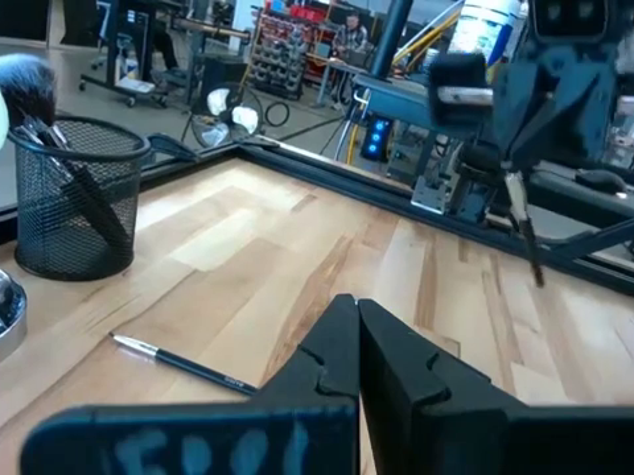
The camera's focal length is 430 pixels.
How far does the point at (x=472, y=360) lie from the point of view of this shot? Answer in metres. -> About 0.35 meters.
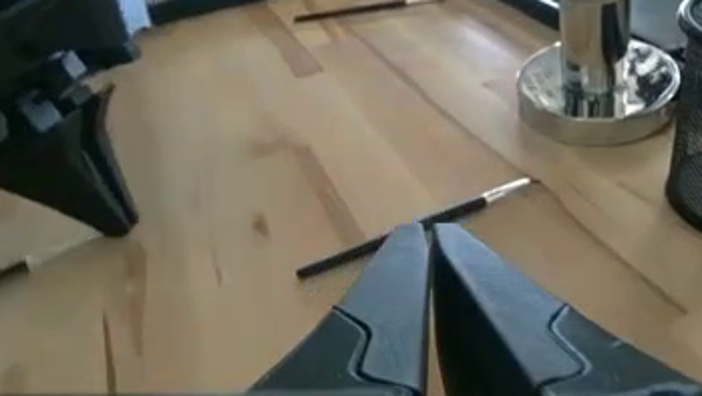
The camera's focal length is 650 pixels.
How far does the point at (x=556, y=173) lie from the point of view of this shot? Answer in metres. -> About 0.36 meters.
